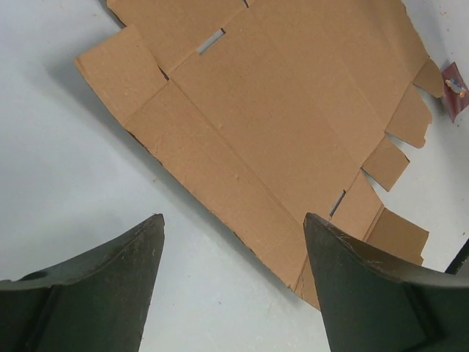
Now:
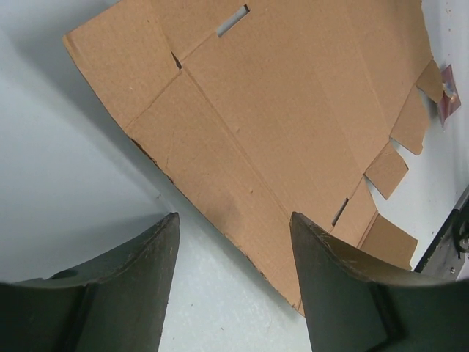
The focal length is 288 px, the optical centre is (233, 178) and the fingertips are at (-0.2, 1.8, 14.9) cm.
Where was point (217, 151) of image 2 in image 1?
[202, 142]
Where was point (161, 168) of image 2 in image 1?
[152, 153]
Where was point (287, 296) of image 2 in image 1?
[281, 276]
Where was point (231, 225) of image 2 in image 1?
[217, 204]
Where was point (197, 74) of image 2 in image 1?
[182, 83]
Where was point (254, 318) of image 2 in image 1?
[252, 298]
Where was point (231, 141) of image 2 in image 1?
[216, 136]
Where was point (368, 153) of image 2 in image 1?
[363, 147]
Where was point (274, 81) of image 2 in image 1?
[253, 86]
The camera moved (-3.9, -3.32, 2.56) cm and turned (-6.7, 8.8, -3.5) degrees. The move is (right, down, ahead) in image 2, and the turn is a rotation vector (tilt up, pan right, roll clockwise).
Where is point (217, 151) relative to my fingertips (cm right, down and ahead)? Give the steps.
In image 1: (202, 142)
Lens distortion: small
Corrected for the turn = (202, 142) rotated by (6.7, -8.8, 3.5) degrees = (158, 102)
Shift in x = 158 - 217 = -59 px
Pixels from centre = 158 - 233 = -75 px
Depth = (focal length · move right - pixels from centre · move ahead) / shift = (288 · (-3.9) - (-75) · 2.56) / (-59) = (-1123.2 - (-192)) / (-59) = -931.2 / (-59) = 15.8 cm
Right of the camera = (x - centre x) · depth / focal length = (217 - 233) · 15.8 / 288 = -0.9 cm
Down from the camera = (y - centre y) · depth / focal length = (151 - 178) · 15.8 / 288 = -1.5 cm
Offset = (right, down, depth) - fingertips = (-0.9, -1.5, 15.8) - (-0.2, 1.8, 14.9) = (-0.7, -3.3, 0.9) cm
Between the fingers? no
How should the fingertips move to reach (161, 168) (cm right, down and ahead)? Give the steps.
In image 1: (152, 153)
Lens distortion: small
Corrected for the turn = (152, 153) rotated by (6.7, -8.8, 3.5) degrees = (103, 109)
Shift in y = 109 - 168 = -59 px
Pixels from centre = 109 - 178 = -69 px
Depth = (focal length · move down - pixels from centre · move ahead) / shift = (288 · (-3.32) - (-69) · 2.56) / (-59) = (-956.16 - (-176.64)) / (-59) = -779.52 / (-59) = 13.2 cm
Right of the camera = (x - centre x) · depth / focal length = (161 - 233) · 13.2 / 288 = -3.3 cm
Down from the camera = (y - centre y) · depth / focal length = (168 - 178) · 13.2 / 288 = -0.5 cm
Offset = (right, down, depth) - fingertips = (-3.3, -0.5, 13.2) - (-0.2, 1.8, 14.9) = (-3.1, -2.3, -1.7) cm
Between the fingers? no
